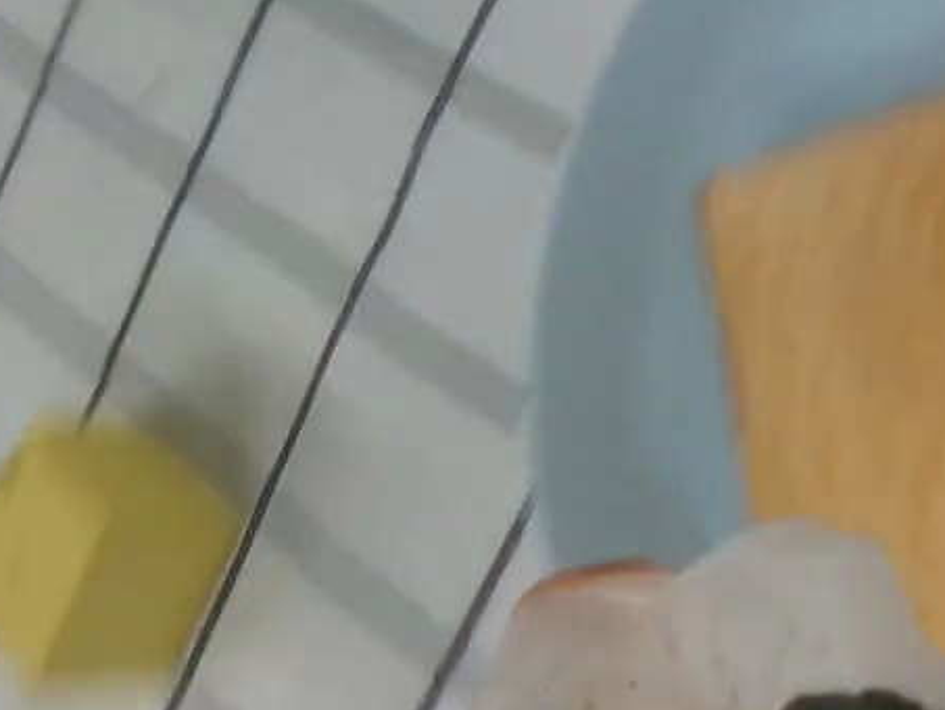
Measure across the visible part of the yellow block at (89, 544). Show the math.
Real span ~ 5.0 cm
Endpoints: (24, 675), (144, 436)
Apparent span = sqrt((144 - 24)**2 + (675 - 436)**2) = 267 px
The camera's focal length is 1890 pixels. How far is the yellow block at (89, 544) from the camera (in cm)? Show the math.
Depth = focal length * real span / apparent span = 1890 * 5.0 / 267 = 35.4 cm
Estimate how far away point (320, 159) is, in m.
0.333
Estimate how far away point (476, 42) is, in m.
0.311
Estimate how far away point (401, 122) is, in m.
0.321
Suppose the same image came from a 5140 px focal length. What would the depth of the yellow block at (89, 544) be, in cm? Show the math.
Depth = focal length * real span / apparent span = 5140 * 5.0 / 267 = 96.3 cm
